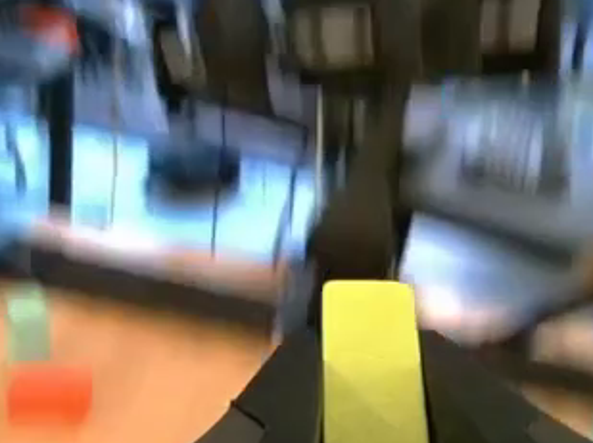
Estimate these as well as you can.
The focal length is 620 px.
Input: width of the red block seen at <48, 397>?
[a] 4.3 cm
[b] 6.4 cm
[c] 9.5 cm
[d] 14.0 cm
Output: [b] 6.4 cm
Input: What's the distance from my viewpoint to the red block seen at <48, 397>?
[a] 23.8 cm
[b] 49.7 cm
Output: [b] 49.7 cm
